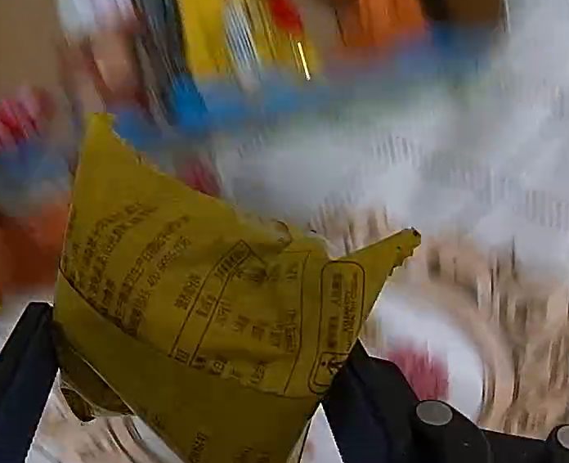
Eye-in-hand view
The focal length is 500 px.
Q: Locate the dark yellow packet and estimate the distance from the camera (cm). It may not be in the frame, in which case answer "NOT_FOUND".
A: x=211, y=291, 9.3cm
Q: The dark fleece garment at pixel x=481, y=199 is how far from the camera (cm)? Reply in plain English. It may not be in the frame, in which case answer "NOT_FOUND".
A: NOT_FOUND
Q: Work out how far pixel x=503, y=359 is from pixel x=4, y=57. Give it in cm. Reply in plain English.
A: It comes to 40.0cm.
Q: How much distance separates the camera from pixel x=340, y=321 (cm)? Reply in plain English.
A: The camera is 9.1cm from pixel x=340, y=321.
